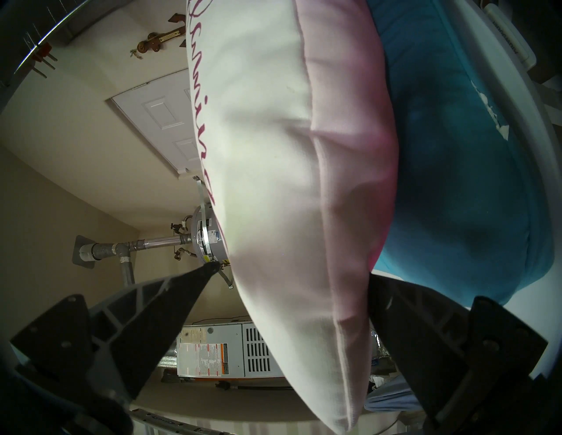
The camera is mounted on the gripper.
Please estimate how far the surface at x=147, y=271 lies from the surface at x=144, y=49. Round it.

8 ft

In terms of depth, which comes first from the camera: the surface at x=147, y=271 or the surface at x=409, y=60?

The surface at x=409, y=60

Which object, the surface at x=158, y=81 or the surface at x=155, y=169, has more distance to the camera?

The surface at x=155, y=169

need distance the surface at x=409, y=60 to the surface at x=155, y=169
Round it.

6 ft

